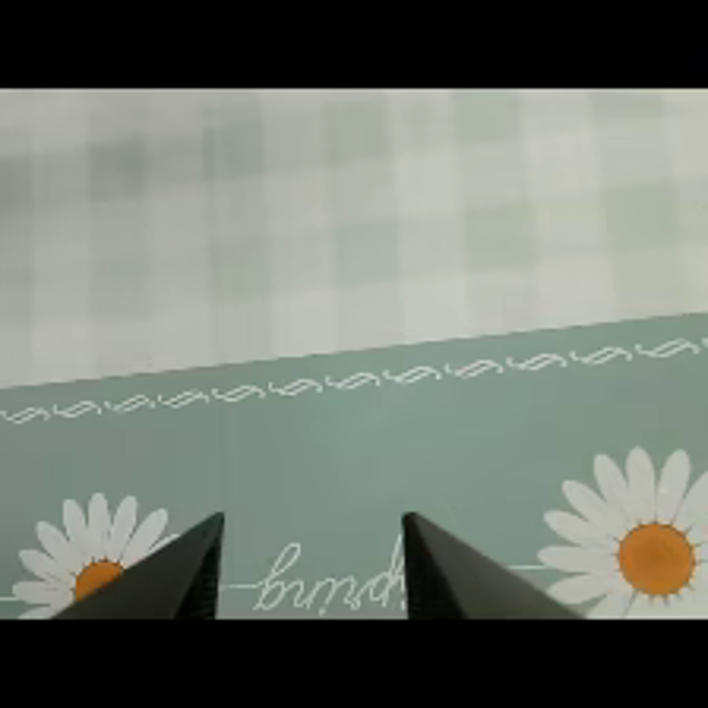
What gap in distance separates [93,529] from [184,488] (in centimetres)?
6.4

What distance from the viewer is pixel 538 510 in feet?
1.324

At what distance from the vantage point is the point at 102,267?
0.474 metres

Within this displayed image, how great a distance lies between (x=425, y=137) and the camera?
0.447m

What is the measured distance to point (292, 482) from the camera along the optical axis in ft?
1.423

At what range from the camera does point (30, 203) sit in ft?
1.609

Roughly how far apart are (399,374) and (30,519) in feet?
0.819

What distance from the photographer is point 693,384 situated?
0.399m

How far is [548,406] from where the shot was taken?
410 mm

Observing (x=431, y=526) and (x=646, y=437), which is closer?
(x=431, y=526)

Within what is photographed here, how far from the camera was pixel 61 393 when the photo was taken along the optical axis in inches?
18.39

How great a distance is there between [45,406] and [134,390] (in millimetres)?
61

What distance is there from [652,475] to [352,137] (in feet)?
0.877

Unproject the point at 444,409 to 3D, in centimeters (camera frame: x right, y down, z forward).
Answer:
(8.0, 0.9, 42.2)

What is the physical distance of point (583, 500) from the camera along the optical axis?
40.0 centimetres

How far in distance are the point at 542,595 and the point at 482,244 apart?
32.1 cm

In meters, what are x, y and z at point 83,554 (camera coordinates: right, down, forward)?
(-0.139, 0.100, 0.450)

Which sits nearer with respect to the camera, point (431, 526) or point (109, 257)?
point (431, 526)

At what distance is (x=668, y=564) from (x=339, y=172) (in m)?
0.295

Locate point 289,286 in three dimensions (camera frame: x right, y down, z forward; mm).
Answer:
(-11, -67, 450)
